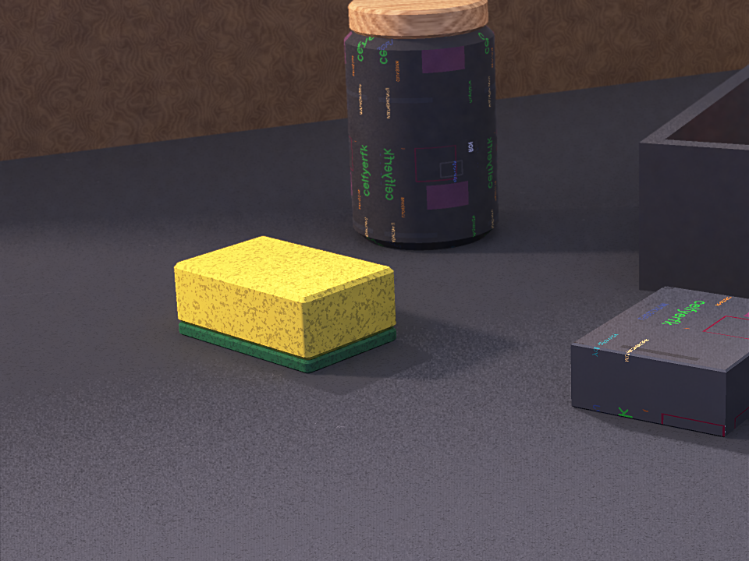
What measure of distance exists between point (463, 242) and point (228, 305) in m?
0.192

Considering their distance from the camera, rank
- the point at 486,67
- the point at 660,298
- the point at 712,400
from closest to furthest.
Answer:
1. the point at 712,400
2. the point at 660,298
3. the point at 486,67

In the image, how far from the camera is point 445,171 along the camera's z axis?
970 mm

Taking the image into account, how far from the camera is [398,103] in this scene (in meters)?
0.960

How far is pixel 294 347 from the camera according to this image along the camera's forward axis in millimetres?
815

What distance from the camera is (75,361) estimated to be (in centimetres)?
84.4

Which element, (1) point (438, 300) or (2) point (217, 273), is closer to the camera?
(2) point (217, 273)

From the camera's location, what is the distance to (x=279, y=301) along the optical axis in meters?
0.814

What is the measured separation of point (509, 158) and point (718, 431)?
0.472 m

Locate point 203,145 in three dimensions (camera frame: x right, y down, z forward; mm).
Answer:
(-117, -92, 1247)

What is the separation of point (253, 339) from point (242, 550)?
19.8 cm

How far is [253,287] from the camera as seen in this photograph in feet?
2.709

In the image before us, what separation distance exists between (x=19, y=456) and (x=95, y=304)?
0.195m

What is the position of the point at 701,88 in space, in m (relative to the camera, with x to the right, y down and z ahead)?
(0.241, -0.142, 1.353)

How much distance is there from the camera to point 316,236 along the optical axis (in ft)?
3.357

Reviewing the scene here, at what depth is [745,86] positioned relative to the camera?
1015 millimetres

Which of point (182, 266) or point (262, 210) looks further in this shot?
point (262, 210)

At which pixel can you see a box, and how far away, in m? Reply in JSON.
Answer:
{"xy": [669, 362], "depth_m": 0.730}
